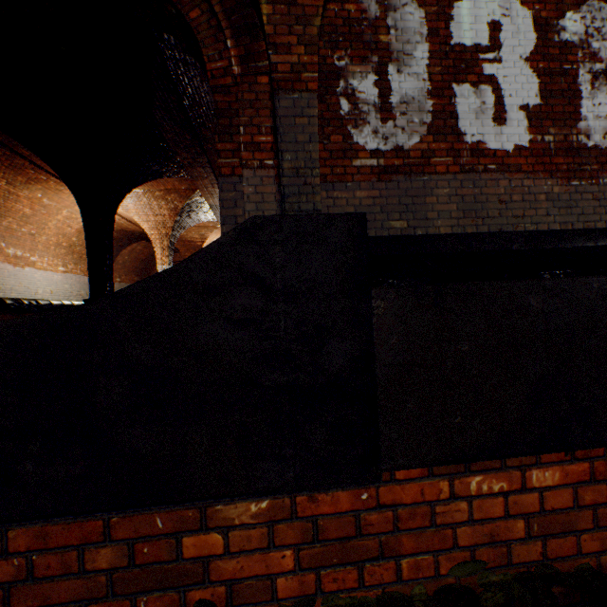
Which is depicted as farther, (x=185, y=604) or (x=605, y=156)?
(x=605, y=156)

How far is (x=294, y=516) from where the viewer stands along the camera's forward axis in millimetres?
1166

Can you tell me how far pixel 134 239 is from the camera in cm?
1791

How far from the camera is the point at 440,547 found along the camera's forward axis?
122 cm

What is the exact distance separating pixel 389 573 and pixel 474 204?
12.3 feet

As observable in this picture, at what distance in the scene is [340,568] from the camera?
3.87 feet

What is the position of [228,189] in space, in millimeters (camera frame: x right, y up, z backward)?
(-854, 1295, -3439)

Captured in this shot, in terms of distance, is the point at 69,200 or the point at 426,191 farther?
the point at 69,200

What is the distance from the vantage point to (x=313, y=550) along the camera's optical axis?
3.84 ft

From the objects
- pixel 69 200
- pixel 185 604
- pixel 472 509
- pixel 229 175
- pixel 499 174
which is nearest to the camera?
pixel 185 604

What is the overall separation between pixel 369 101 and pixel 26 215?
13351 millimetres

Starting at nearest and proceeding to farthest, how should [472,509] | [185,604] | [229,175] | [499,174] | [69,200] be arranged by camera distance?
[185,604]
[472,509]
[229,175]
[499,174]
[69,200]

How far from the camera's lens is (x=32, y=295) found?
39.3ft

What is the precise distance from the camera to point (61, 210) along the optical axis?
12.2 m

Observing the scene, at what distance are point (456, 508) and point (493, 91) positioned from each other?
15.0 feet

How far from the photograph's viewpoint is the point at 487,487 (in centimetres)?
124

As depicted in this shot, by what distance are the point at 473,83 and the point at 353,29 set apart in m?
1.59

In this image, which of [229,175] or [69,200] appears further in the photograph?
[69,200]

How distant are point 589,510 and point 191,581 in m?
1.64

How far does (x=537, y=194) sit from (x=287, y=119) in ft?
10.3

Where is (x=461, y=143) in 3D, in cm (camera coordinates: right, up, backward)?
(190, 193, -366)

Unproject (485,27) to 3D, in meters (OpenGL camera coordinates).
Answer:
(2.22, 3.37, -3.72)

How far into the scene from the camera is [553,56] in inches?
149
